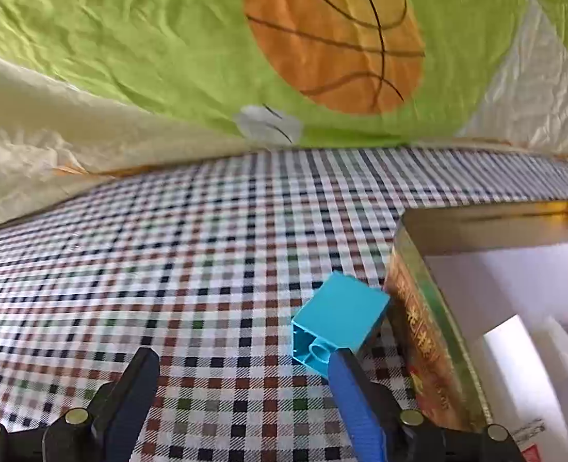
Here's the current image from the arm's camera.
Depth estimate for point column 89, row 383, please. Estimated at 13.6 centimetres.
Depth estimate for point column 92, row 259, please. Estimated at 21.8 centimetres.
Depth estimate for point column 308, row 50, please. Estimated at 22.8 centimetres.
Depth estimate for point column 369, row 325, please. Estimated at 13.0 centimetres.
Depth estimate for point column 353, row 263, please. Estimated at 20.3 centimetres.
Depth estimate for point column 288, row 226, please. Estimated at 23.4 centimetres.
